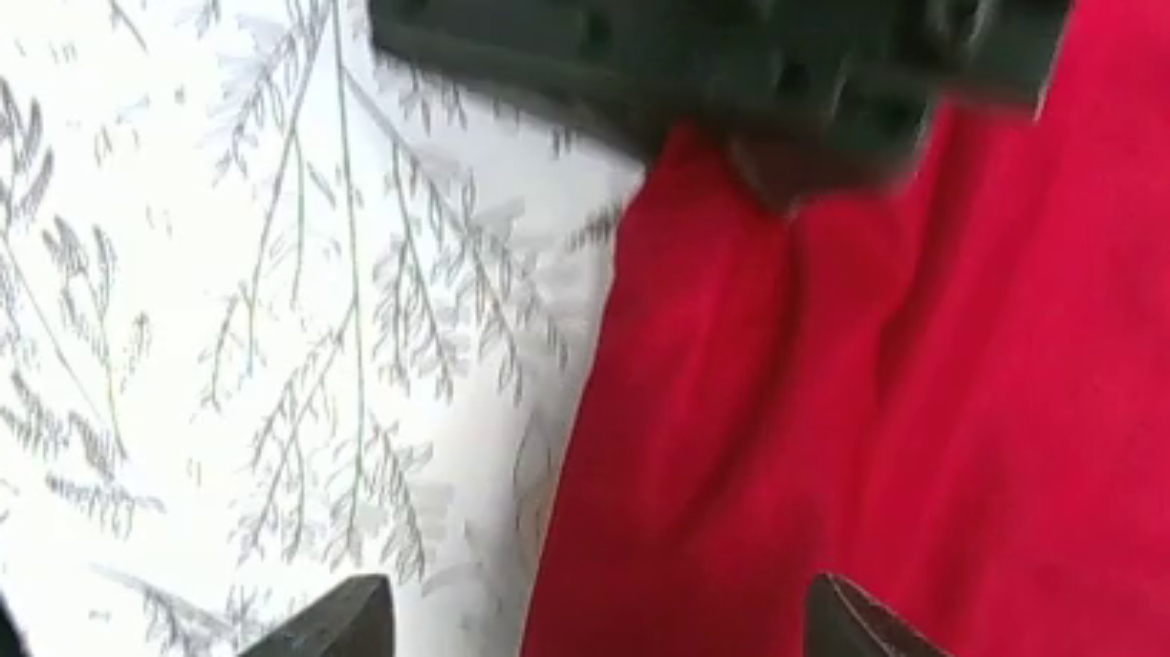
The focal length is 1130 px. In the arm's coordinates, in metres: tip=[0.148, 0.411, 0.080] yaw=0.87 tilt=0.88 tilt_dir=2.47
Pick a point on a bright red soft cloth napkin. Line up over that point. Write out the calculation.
Bright red soft cloth napkin: pixel (1142, 403)
Going straight down, the gripper lands at: (609, 572)
Gap right in the picture ≈ 0.098 m
Gap up in the picture ≈ 0.031 m
Picture right, in the arm's axes = (cos(yaw), sin(yaw)) = (cos(0.87), sin(0.87)) = (0.645, 0.764)
Picture up, in the arm's axes = (-sin(yaw), cos(yaw)) = (-0.764, 0.645)
Move = gap right × picture right + gap up × picture up = 0.098 × (0.645, 0.764) + 0.031 × (-0.764, 0.645) = (0.040, 0.095) m
New position = tip + move = (0.148, 0.411) + (0.040, 0.095) = (0.188, 0.506) m
Length of the move = √(0.040² + 0.095²) = 0.103 m
Lined up before moving (within 0.02 m)? 0.103 ≥ 0.02, so no
